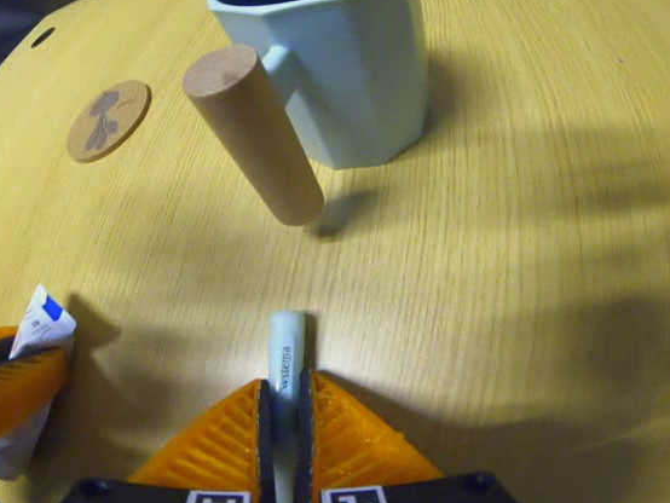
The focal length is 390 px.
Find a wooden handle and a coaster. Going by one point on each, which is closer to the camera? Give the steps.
Wooden handle: at (253, 133), depth ~ 10.2 cm
Coaster: at (108, 121), depth ~ 26.7 cm
Compare the depths: 10.2 < 26.7
Closer: wooden handle
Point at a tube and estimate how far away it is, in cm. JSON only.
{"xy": [41, 325], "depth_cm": 17.3}
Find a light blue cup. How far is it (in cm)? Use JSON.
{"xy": [331, 40], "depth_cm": 10.7}
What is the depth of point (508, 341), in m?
0.123
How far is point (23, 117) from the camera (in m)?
0.353
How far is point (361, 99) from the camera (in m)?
0.134
